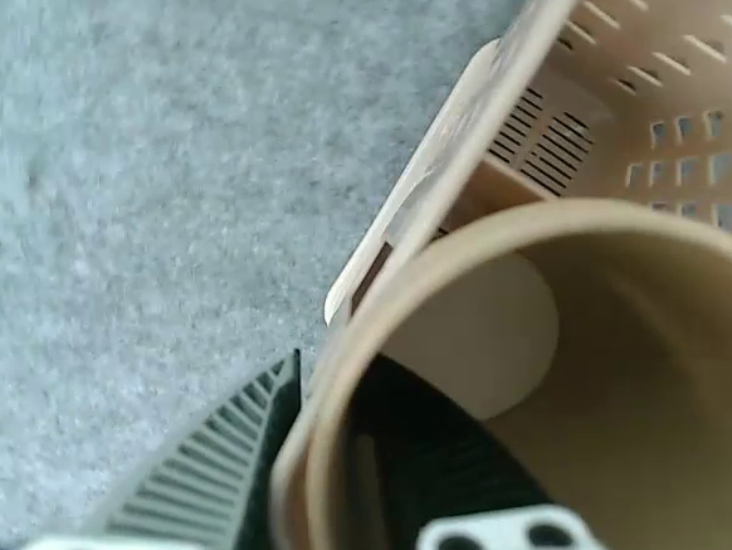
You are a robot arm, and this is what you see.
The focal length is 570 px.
Would point x=434, y=514 be more than 5 centimetres from the camera in this shot? Yes or no?
Answer: yes
What's the depth to point x=66, y=521, in cm?
Answer: about 30.3 centimetres
Between point x=434, y=514 and point x=149, y=262, what's the distance, in cm?
Answer: about 22.0 centimetres
What's the camera's distance to point x=94, y=319, in cm?
Answer: about 27.4 centimetres
